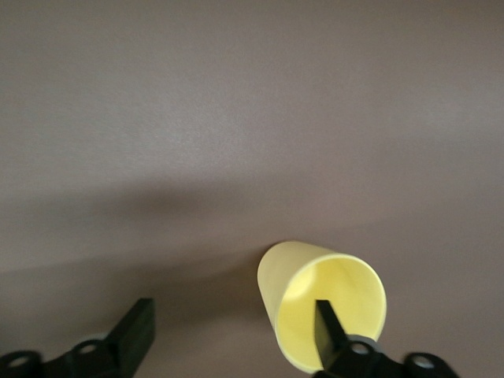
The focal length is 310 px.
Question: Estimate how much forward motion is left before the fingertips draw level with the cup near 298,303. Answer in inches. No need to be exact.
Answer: The along-axis distance from the fingertips to the cup near 298,303 works out to 4 in.

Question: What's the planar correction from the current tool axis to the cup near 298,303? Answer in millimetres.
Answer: In the tool frame, pointing the fingers straight at the cup near 298,303 calls for a shift of 49 mm right and 45 mm down.

